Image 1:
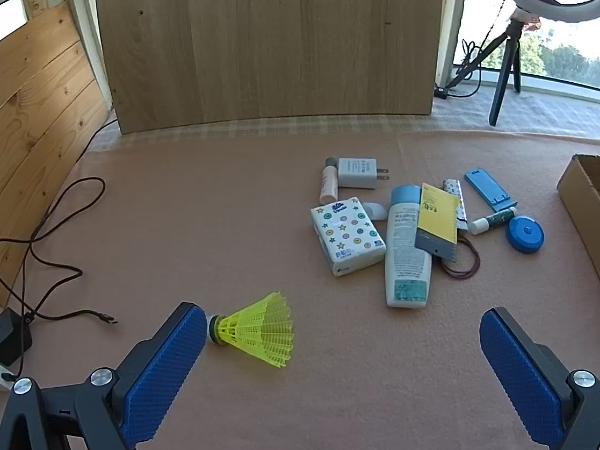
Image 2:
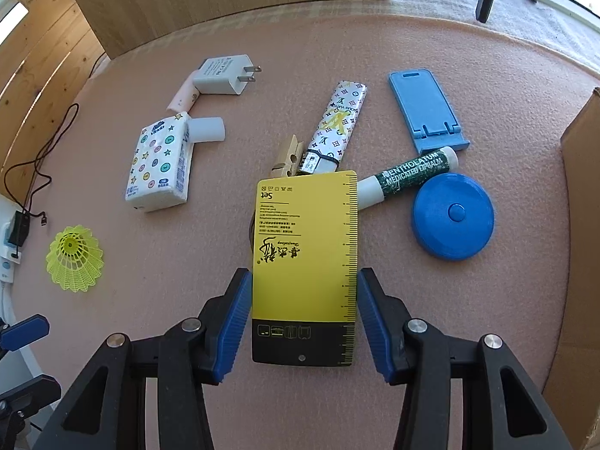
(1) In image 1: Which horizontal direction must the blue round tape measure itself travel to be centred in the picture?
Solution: Left.
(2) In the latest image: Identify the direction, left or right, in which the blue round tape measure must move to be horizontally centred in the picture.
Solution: Left.
